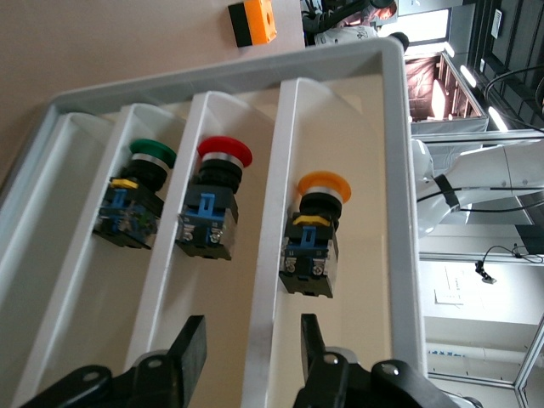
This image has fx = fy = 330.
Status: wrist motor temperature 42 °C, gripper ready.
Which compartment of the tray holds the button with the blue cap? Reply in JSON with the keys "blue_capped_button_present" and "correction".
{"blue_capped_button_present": false, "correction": "No button has a blue cap; the caps are green, red and orange."}
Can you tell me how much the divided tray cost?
Can't tell from the photo.
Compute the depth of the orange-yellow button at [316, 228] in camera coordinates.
around 7 in
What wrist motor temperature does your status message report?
My status message reports a wrist motor temperature of 42 °C.
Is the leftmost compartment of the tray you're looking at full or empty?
The leftmost compartment looks empty.
